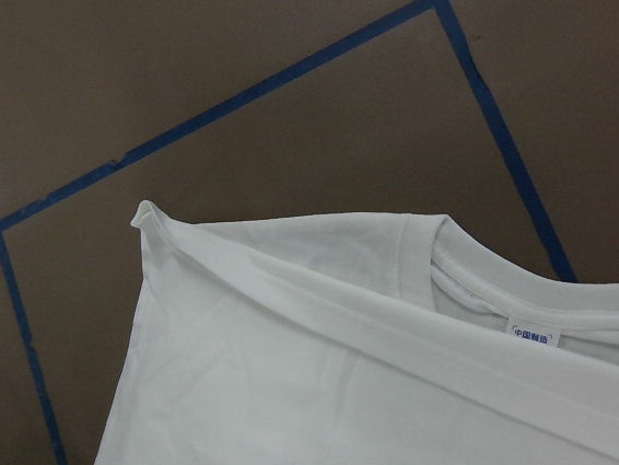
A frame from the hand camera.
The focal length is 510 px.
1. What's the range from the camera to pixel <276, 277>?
In camera coordinates, pixel <276, 277> has a depth of 34.9 centimetres.
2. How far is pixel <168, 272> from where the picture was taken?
The range from the camera to pixel <168, 272> is 36.8 centimetres.
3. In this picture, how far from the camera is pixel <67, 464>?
The photo places pixel <67, 464> at a depth of 38.5 centimetres.
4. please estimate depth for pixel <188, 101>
Pixel <188, 101> sits 37.6 centimetres from the camera.
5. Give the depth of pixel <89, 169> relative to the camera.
The photo places pixel <89, 169> at a depth of 39.5 centimetres.
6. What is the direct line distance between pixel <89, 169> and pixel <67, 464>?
The estimated distance from pixel <67, 464> to pixel <89, 169> is 22.8 centimetres.
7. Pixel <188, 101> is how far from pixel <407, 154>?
Pixel <188, 101> lies at a distance from pixel <407, 154> of about 16.6 centimetres.
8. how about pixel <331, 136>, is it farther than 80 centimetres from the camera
no
